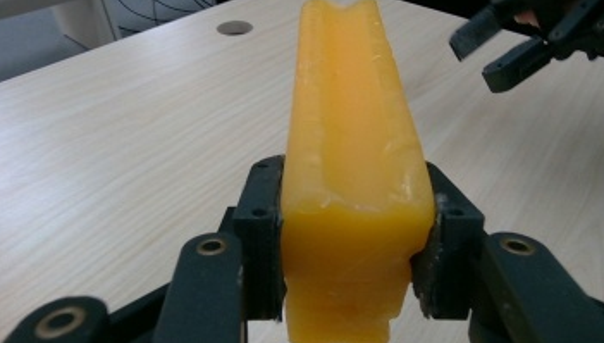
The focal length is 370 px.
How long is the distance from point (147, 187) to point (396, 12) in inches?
18.22

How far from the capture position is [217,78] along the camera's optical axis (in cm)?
41.7

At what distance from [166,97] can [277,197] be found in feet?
1.13

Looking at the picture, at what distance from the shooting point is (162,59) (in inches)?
17.70

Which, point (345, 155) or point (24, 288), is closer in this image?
point (345, 155)

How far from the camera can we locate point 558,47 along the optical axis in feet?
0.77

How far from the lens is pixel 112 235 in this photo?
0.26 meters

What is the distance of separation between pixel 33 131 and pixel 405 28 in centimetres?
46.7

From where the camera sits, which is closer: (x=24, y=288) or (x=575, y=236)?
(x=24, y=288)

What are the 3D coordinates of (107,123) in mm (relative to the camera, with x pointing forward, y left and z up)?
(357, 185, 46)

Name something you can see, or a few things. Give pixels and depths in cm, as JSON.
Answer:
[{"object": "block", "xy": [348, 150], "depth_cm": 8.7}]

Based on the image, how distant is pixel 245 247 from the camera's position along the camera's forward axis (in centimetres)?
7.6

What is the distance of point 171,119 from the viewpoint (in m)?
0.36

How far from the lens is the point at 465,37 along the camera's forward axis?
11.66 inches

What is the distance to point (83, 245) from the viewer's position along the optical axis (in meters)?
0.26

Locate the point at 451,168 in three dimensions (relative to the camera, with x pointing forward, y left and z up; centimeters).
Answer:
(31.5, -12.8, 0.3)

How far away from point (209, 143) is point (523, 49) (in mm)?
255

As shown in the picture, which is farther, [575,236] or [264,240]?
[575,236]
